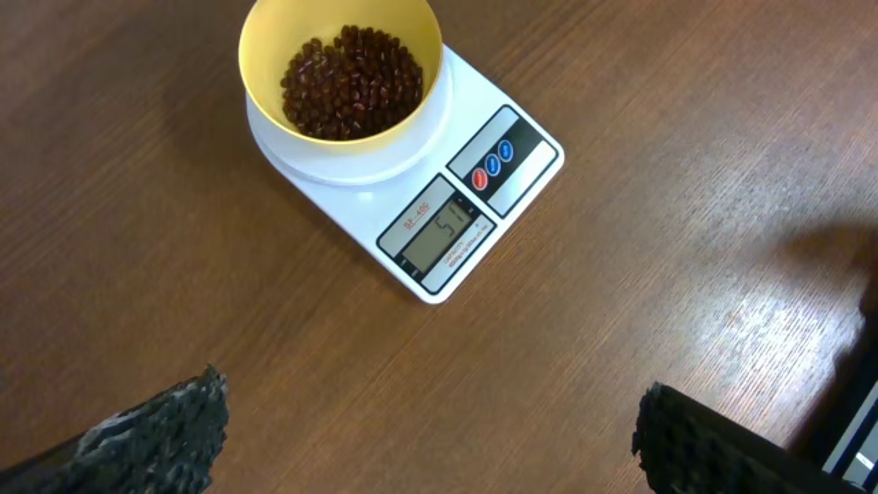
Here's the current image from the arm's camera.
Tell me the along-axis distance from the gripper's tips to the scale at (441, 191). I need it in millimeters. 227
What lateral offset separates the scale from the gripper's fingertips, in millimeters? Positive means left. -1
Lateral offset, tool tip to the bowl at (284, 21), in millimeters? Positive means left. +99
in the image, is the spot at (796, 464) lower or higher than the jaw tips lower
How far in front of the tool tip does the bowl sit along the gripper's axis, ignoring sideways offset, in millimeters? 246
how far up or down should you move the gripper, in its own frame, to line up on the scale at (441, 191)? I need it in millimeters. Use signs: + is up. -30
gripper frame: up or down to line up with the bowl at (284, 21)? up
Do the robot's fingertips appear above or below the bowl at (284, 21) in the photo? below
